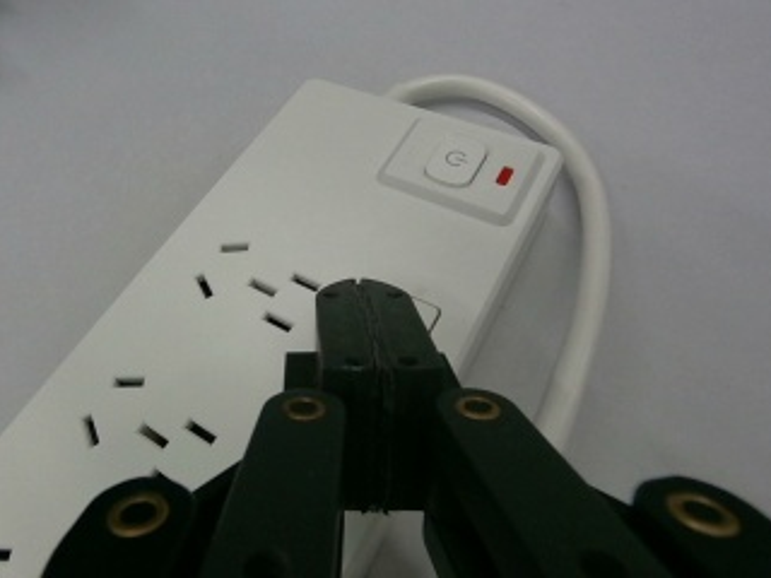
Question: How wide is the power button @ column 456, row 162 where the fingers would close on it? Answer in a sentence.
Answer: The real-world width of the power button @ column 456, row 162 is close to 12 millimetres.

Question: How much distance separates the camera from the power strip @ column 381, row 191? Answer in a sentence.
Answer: Measured from the camera, the power strip @ column 381, row 191 is 145 millimetres away.

